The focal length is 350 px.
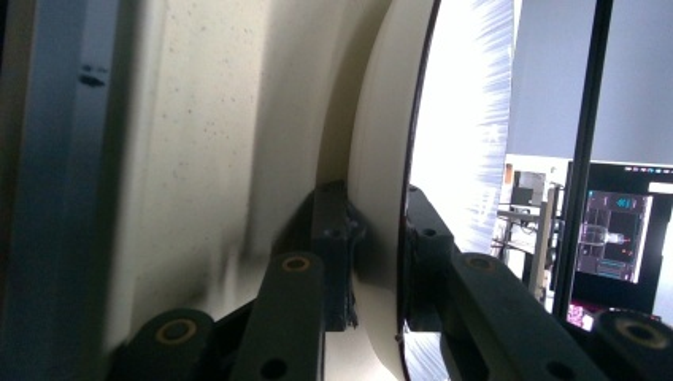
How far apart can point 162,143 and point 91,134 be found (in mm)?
11

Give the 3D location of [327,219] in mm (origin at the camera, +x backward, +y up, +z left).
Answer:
(-76, -7, 2)

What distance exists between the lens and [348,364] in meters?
0.14

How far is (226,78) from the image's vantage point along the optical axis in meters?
0.07

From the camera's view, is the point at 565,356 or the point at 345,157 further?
the point at 345,157

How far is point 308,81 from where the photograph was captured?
94 millimetres

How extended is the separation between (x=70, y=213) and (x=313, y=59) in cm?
6.7

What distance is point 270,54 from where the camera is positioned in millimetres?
80

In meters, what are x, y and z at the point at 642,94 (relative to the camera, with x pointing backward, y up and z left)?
(-1.178, 0.329, -1.052)

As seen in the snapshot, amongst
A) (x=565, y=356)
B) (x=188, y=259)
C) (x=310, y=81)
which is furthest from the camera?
(x=310, y=81)

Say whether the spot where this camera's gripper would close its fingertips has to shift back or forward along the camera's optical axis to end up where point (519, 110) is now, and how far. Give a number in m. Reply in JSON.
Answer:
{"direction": "forward", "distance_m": 1.477}

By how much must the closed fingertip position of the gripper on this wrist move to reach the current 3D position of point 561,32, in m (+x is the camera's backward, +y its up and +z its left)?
(-1.312, 0.663, -0.929)

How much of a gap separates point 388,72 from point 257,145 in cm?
3.4

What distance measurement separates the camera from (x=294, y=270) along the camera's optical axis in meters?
0.06

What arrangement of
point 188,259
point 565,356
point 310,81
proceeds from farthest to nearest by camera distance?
point 310,81
point 188,259
point 565,356

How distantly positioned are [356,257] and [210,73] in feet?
0.17

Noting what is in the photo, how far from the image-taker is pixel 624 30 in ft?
3.80

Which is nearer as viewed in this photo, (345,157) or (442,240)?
(442,240)

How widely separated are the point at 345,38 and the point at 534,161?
1.76m

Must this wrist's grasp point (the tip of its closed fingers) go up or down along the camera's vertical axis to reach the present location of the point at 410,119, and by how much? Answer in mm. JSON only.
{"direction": "up", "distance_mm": 21}

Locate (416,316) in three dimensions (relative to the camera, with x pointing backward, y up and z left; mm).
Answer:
(-75, -28, -18)

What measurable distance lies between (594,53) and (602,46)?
2.2 cm

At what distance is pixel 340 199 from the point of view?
94 mm

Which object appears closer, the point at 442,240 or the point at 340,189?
the point at 442,240

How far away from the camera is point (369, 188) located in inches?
3.01

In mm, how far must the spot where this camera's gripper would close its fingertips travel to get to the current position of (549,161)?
1751

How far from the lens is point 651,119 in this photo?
117.9cm
